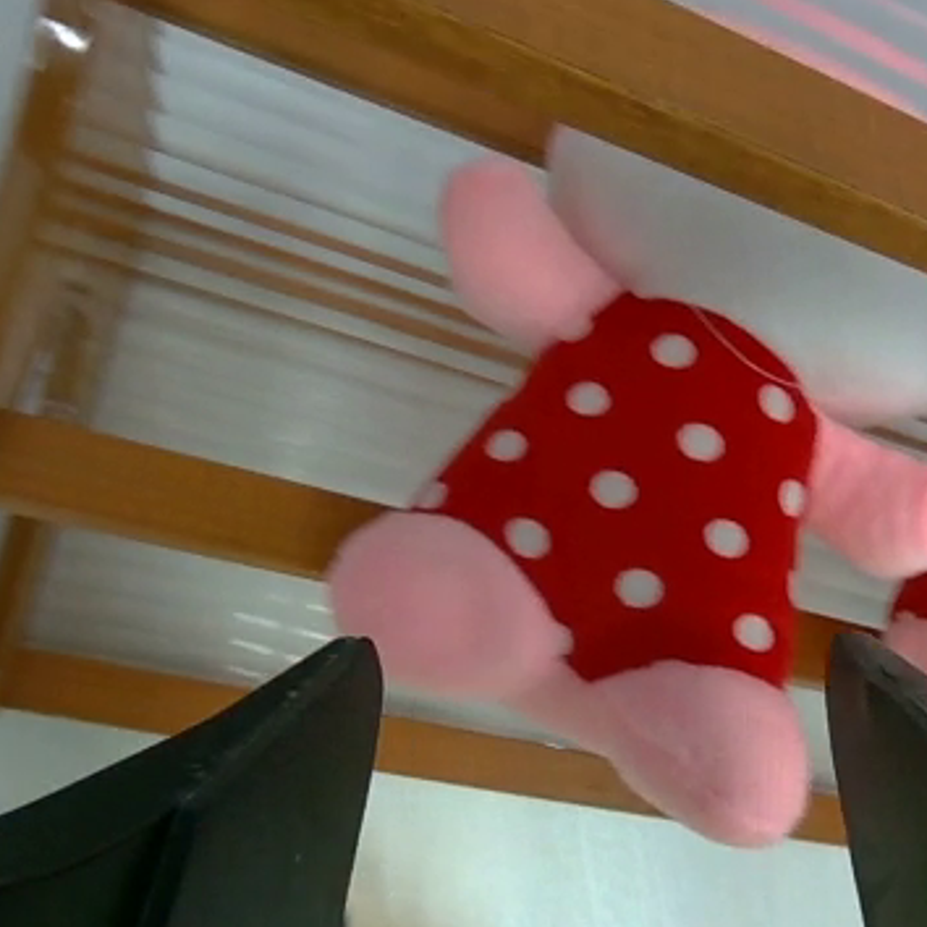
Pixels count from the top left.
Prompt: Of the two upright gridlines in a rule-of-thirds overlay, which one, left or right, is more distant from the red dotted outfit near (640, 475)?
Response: Left.

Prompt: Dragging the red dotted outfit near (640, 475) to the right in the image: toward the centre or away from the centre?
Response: Away from the centre.

